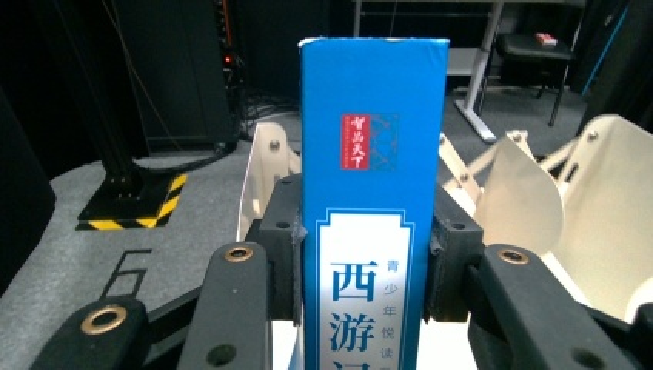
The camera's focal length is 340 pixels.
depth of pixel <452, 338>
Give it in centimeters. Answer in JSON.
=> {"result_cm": 31.3}
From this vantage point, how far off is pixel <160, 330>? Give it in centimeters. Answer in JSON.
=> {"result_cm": 6.4}
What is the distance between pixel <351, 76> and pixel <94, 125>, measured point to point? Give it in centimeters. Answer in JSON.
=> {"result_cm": 137.9}
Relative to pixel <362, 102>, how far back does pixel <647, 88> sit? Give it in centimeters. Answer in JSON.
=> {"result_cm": 118.0}
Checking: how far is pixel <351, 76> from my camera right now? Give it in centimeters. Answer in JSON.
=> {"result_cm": 7.2}
